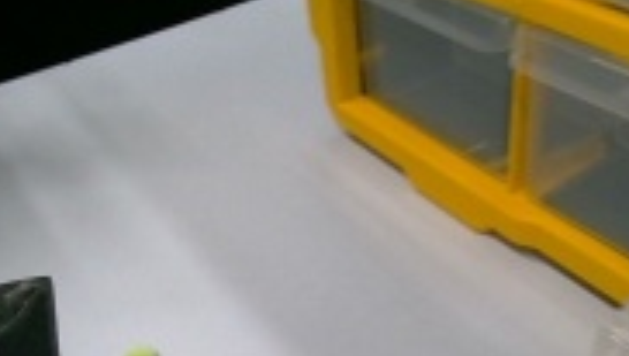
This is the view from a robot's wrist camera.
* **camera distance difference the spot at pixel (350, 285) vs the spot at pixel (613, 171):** 2 in
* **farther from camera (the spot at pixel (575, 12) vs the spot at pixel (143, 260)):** the spot at pixel (143, 260)
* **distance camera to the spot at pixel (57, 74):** 21 in
